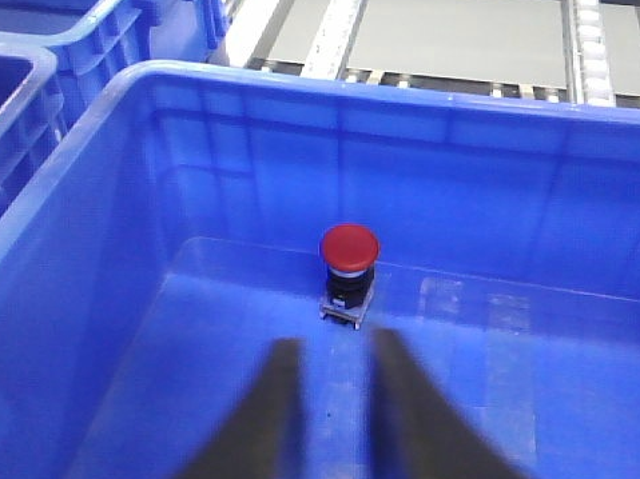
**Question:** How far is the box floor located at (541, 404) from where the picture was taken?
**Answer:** 17.2 in.

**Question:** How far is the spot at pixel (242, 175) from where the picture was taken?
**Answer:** 18.7 in.

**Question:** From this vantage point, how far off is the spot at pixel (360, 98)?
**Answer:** 15.9 in.

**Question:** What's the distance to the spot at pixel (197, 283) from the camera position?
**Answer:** 20.0 in.

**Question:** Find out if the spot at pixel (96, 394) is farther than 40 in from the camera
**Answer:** No.

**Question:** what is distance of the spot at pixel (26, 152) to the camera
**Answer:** 16.3 in.

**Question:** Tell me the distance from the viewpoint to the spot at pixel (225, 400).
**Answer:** 17.6 in.

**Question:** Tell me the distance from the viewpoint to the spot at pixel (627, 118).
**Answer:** 14.9 in.

